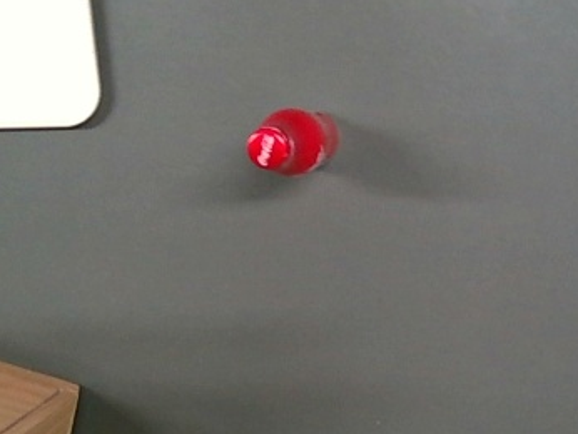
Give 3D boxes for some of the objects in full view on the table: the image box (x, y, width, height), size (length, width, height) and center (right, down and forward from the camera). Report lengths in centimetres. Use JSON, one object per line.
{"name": "red bottle", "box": [247, 108, 92, 67], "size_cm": [4.7, 4.2, 18.2], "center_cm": [1.2, -6.1, 51.8]}

